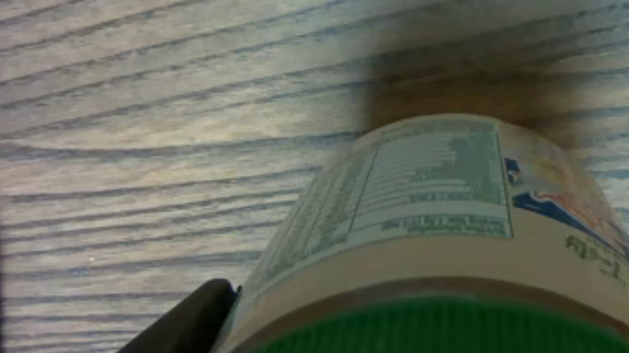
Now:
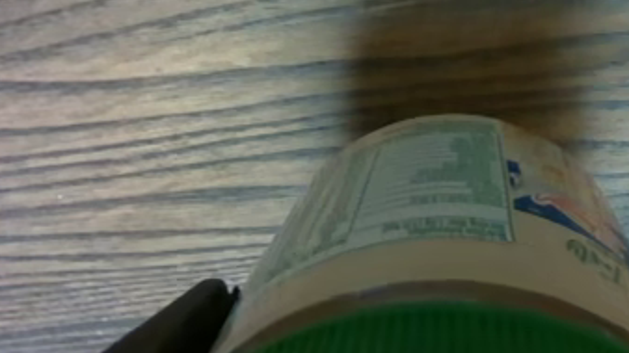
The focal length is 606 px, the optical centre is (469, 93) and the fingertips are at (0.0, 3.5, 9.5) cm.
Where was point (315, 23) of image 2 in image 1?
[340, 96]
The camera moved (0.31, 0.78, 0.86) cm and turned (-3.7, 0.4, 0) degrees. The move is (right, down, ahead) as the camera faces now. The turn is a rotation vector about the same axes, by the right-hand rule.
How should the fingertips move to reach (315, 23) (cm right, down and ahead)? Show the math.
Same point in image 1: (340, 96)
Lens distortion: small
With the camera's turn undone = (340, 96) rotated by (3.7, -0.4, 0) degrees = (335, 57)
Disparity in y = 57 - 23 = 34 px
Pixels from centre = 57 - 93 = -36 px
Depth = (focal length * move down - pixels from centre * move ahead) / disparity = (606 * 0.78 - (-36) * 0.86) / 34 = (472.68 - (-30.96)) / 34 = 503.64 / 34 = 14.8 cm
Right of the camera = (x - centre x) * depth / focal length = (315 - 469) * 14.8 / 606 = -3.8 cm
Down from the camera = (y - centre y) * depth / focal length = (23 - 93) * 14.8 / 606 = -1.7 cm
Offset = (right, down, depth) - fingertips = (-3.8, -1.7, 14.8) - (0.0, 3.5, 9.5) = (-3.8, -5.2, 5.3) cm
Between the fingers? no
